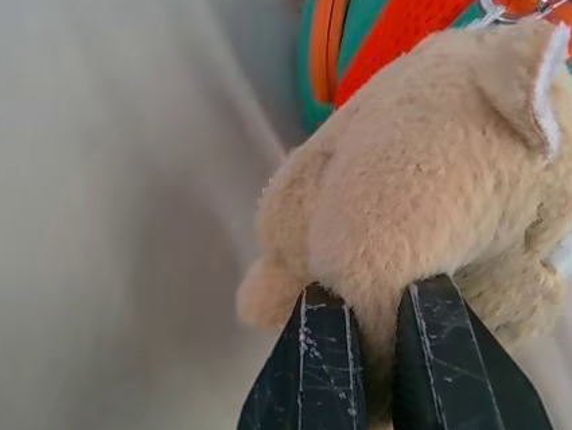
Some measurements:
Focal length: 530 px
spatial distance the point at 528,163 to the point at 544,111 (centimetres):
0.9
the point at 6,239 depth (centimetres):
10.8
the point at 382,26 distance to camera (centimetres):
20.0
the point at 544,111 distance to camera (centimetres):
8.6
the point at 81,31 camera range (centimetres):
15.1
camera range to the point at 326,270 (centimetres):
8.4
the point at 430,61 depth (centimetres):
9.9
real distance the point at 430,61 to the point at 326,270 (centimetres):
4.5
